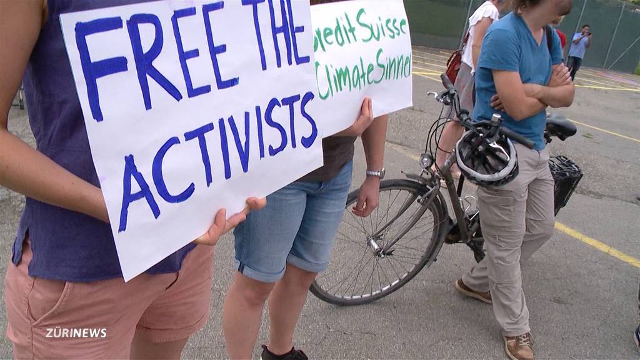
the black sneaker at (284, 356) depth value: 96.5 inches
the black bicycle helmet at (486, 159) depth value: 99.6 inches
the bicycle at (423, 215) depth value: 114.5 inches
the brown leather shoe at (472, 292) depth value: 121.4 inches
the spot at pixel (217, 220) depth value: 64.7 inches
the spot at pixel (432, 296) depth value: 122.1 inches
